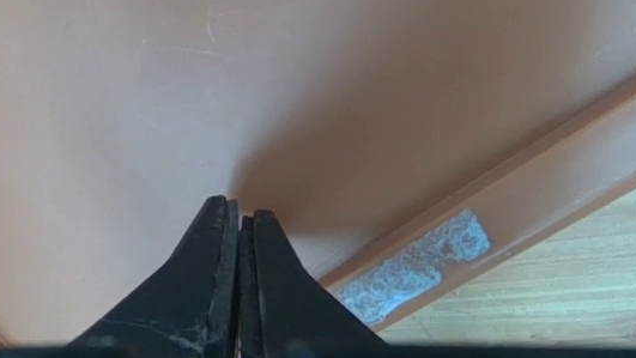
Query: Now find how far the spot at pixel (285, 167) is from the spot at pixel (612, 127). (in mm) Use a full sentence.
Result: Going straight from the spot at pixel (612, 127) to the spot at pixel (285, 167) covers 57 mm.
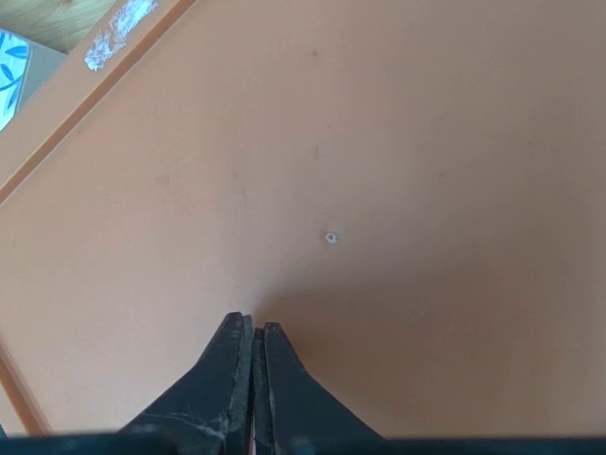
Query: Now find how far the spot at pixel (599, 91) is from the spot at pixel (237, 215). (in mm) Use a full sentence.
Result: Going straight from the spot at pixel (237, 215) to the spot at pixel (599, 91) covers 82 mm.
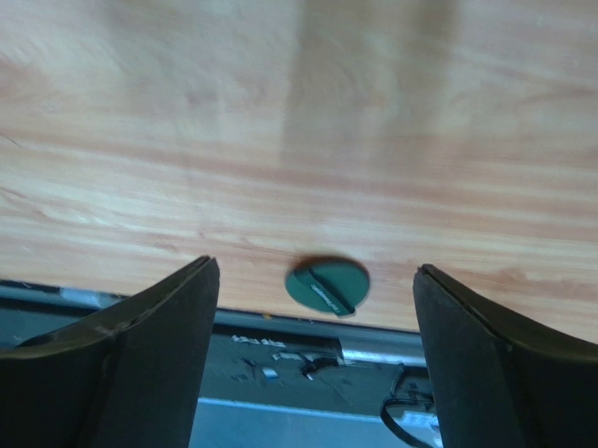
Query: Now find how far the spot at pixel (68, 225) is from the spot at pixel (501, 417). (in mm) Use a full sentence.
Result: Going straight from the spot at pixel (501, 417) to the spot at pixel (68, 225) covers 242 mm.
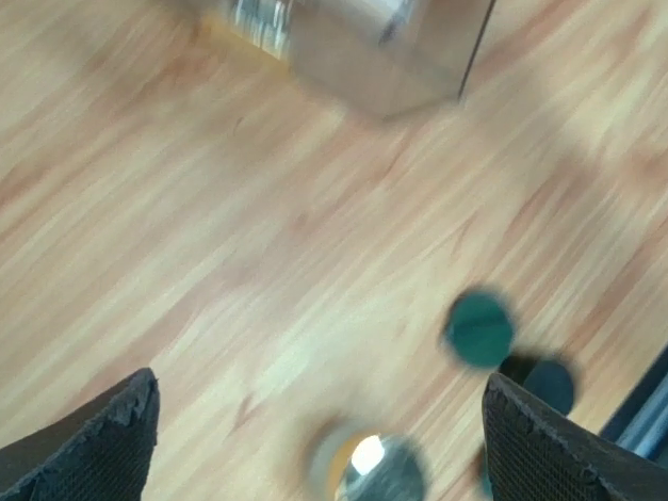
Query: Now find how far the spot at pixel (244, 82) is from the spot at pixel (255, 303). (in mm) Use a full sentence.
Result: Going straight from the spot at pixel (255, 303) to the spot at pixel (244, 82) covers 121 mm.
